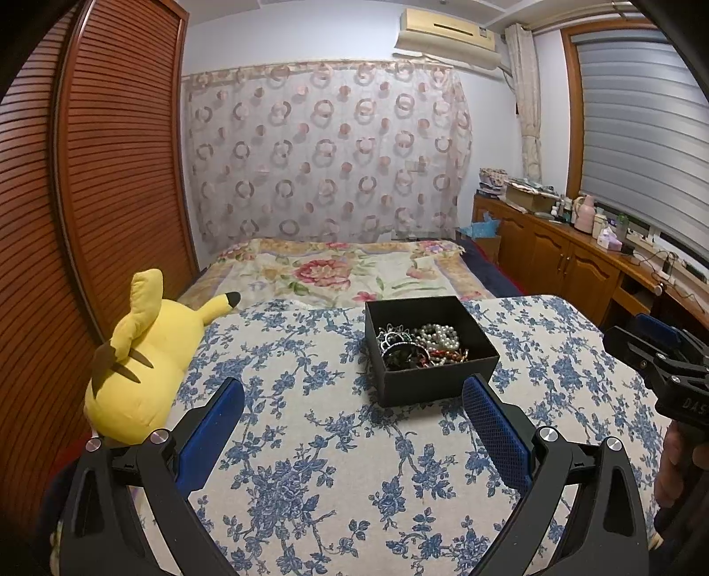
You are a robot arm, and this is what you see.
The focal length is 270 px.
[request] how far is the point at (298, 232) from the table at (310, 443) in real life
(Unit: m) A rough figure will do. Tell me briefly.
[reply] Close to 2.1 m.
[request] Farther one, the jewelry at (421, 345) or the table at (310, 443)? Answer in a sentence.
[reply] I'd go with the jewelry.
[request] Let me know the depth of the point at (206, 385). (Unit: m) A rough figure will do. Answer in a sentence.
[reply] The depth is 0.3 m.
[request] Kindly provide the distance between the jewelry at (421, 345) and the point at (474, 138). (Unit: m) A rough figure will do. Tell me briefly.
[reply] ~2.3 m
[request] From the point at (209, 261), how far is the point at (223, 204) in m? A rough figure will do. Tell me briefly.
[reply] Somewhere around 0.5 m.
